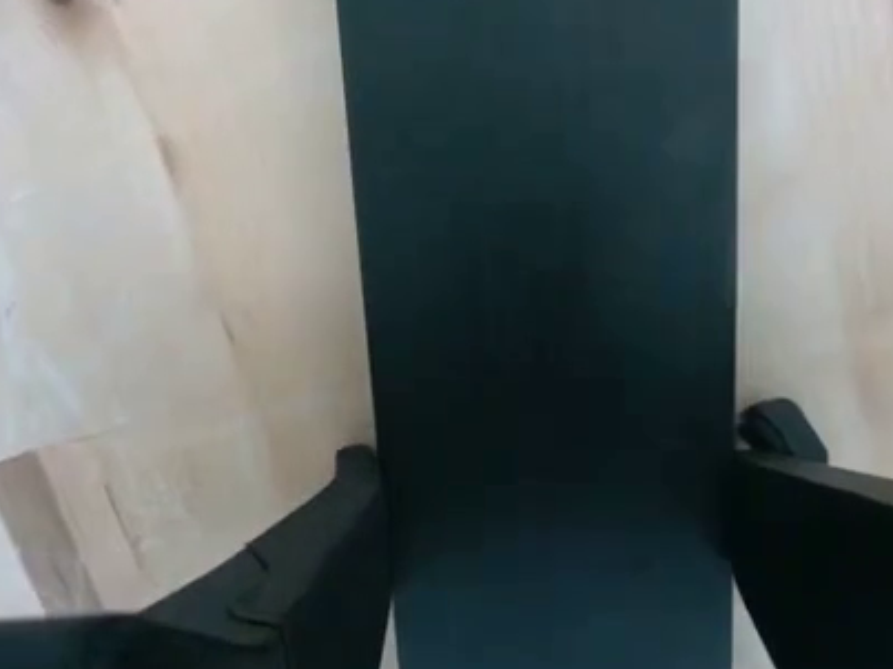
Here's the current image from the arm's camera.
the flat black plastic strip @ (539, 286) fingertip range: 35 mm
